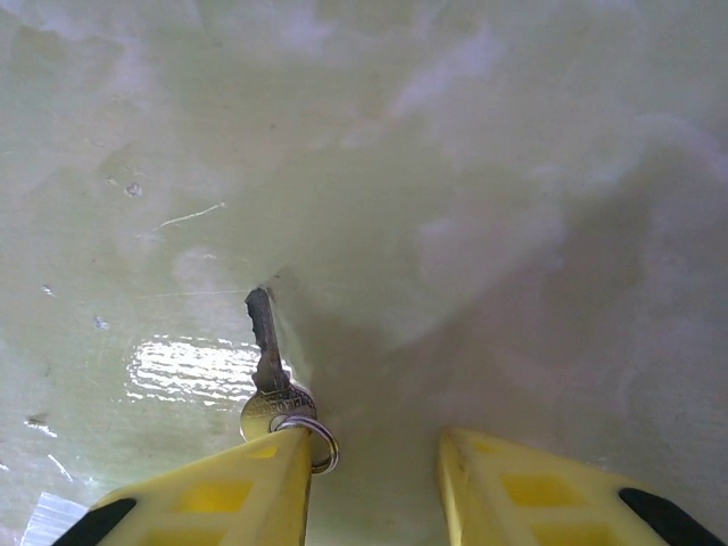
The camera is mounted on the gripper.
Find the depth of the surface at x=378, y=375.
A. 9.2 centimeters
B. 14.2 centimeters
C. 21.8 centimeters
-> A
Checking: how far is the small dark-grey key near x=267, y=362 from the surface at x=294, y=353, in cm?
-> 0.6 centimeters.
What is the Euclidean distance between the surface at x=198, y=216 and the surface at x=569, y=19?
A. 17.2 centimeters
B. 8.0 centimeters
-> B
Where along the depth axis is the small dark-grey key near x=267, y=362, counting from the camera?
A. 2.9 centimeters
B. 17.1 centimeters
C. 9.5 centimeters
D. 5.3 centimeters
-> C
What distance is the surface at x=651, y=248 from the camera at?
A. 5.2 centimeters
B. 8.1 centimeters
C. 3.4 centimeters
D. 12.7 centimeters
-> B
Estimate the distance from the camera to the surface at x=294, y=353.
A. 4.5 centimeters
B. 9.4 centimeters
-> B
